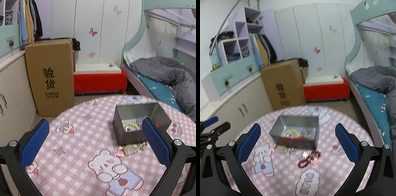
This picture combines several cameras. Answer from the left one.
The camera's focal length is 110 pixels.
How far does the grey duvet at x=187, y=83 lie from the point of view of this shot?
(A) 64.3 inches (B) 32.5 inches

B

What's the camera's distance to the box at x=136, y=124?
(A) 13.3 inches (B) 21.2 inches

A

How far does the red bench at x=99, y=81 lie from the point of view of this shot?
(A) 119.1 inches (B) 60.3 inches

B

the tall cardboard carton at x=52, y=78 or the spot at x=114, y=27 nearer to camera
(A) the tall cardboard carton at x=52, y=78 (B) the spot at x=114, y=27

A

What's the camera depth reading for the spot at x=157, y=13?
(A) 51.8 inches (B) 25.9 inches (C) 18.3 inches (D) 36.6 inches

A

